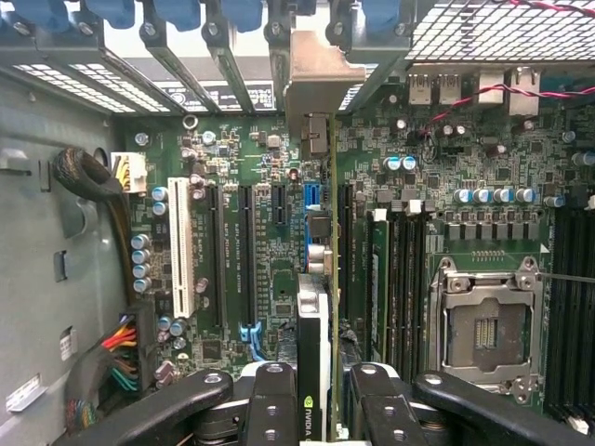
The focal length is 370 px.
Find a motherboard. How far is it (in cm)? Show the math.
Location: (451, 202)
Edge pixels: (131, 214), (552, 255)
Size in pixels = sqrt((552 - 131)^2 + (255 - 214)^2) = 423 px
Physical size ≈ 27.5 cm
Depth = focal length * physical size / size in pixels = 370 * 27.5 / 423 = 24.1 cm
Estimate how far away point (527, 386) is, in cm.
24.5
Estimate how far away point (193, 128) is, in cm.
22.7
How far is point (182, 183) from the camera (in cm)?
21.8
